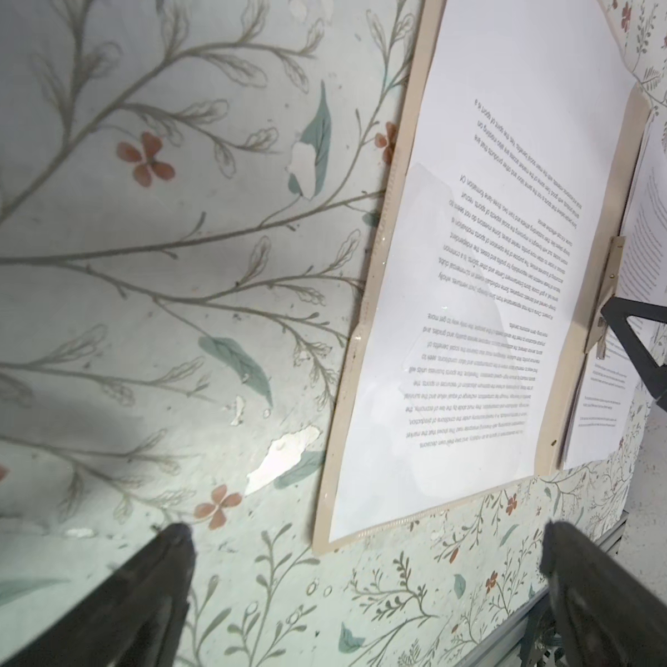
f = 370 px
My fingers reach the paper @ x=529, y=79 once I move 3.4 inches right, 4.4 inches up and 6.8 inches forward.
